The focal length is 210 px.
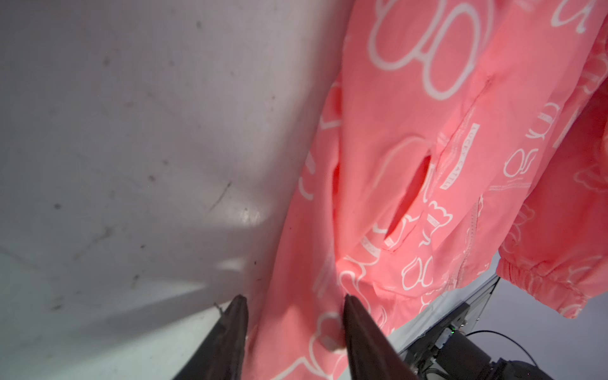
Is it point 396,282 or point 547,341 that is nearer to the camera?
point 396,282

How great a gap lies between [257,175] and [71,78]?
55 mm

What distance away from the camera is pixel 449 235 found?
0.585 feet

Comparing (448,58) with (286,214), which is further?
(286,214)

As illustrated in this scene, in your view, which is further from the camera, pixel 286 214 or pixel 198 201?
pixel 286 214

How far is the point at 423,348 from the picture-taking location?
13.16 inches

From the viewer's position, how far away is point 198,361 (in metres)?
0.060

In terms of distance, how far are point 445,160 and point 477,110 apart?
0.094 ft

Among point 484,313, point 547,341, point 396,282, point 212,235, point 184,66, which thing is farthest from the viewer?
point 484,313

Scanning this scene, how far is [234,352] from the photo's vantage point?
0.066 meters

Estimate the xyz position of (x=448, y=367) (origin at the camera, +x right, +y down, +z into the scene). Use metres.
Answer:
(0.233, 0.266, 0.335)

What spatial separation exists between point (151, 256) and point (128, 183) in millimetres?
27

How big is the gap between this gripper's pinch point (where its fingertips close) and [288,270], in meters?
0.016

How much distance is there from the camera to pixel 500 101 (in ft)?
0.387

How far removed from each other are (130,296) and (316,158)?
3.30 inches

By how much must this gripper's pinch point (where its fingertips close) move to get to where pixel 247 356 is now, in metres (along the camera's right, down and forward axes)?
(-0.027, 0.026, 0.008)

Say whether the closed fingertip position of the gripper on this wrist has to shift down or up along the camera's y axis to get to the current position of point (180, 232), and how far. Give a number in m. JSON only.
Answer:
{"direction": "up", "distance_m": 0.035}

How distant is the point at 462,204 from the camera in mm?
151

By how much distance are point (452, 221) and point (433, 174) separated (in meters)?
0.065

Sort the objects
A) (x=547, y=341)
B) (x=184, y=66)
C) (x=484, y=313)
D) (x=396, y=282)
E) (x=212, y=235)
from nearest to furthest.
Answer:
(x=184, y=66) → (x=212, y=235) → (x=396, y=282) → (x=547, y=341) → (x=484, y=313)

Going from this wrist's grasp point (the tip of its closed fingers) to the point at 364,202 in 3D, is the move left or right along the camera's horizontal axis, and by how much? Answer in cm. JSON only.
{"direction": "right", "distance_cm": 2.6}

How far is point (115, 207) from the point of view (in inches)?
2.53

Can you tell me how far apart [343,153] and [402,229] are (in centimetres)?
6.9

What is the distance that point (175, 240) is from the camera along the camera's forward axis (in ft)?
0.256

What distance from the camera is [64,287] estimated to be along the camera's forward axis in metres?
0.065

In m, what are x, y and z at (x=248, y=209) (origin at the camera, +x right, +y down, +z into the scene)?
(-0.023, 0.009, 0.090)

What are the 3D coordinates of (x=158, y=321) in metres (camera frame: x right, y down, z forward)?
(-0.057, 0.050, 0.085)
